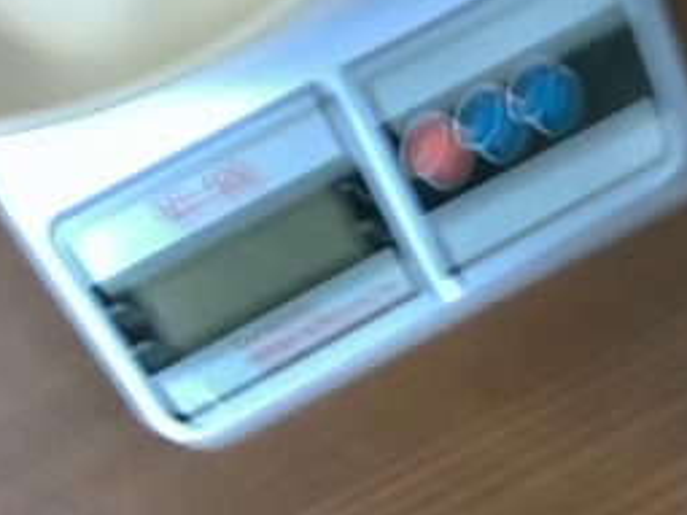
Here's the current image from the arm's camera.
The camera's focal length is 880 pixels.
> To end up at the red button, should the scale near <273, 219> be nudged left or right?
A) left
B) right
B
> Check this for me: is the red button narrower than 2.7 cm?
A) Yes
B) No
A
